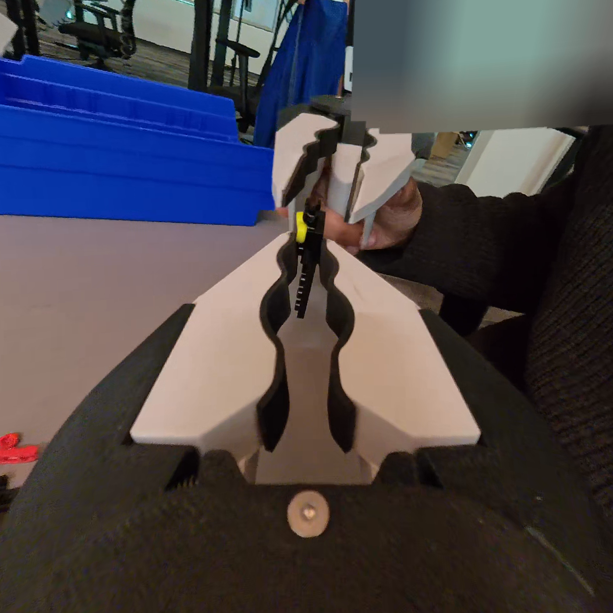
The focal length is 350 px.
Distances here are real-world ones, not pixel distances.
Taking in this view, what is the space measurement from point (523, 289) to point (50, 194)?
0.463 metres

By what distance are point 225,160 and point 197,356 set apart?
321mm

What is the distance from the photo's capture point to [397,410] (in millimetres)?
71

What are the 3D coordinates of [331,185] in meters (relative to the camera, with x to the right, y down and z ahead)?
(0.017, -0.082, 0.225)

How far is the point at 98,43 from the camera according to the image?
2.587 meters

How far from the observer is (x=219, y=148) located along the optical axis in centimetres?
33.9

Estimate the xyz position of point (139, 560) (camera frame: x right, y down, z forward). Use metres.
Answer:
(-0.022, 0.032, 0.050)

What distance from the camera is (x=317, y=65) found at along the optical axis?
168.2cm

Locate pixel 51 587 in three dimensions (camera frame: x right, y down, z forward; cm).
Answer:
(-3.1, 3.4, 4.8)

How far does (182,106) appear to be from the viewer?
47.7 cm

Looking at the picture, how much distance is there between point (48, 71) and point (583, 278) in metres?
0.579

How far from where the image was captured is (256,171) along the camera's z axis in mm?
374

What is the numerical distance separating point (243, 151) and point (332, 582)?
367 mm

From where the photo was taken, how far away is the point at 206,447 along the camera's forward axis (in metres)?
0.066

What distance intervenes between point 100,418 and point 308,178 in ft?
0.544

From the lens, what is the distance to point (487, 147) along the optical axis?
2696 millimetres

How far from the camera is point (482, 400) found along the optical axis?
7.2cm

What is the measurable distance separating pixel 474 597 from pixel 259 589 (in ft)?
0.086
